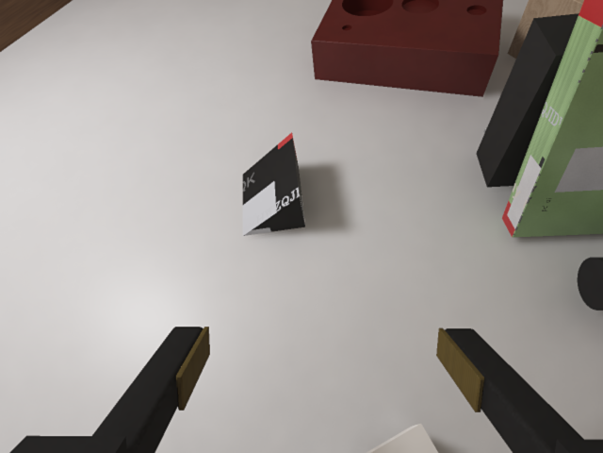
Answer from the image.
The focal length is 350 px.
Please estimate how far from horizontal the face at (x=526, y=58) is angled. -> 90 degrees
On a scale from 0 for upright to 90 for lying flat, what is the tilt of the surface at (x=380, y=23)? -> 90 degrees
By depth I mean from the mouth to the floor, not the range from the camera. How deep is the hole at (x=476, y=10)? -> 0.4cm
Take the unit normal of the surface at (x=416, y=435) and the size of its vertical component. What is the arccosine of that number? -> 0 degrees
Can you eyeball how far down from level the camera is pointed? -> 58 degrees
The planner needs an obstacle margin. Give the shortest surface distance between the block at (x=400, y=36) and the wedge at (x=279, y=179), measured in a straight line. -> 11.7cm
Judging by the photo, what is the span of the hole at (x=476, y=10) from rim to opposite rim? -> 1.7cm
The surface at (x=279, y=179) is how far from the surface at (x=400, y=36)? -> 18.3cm
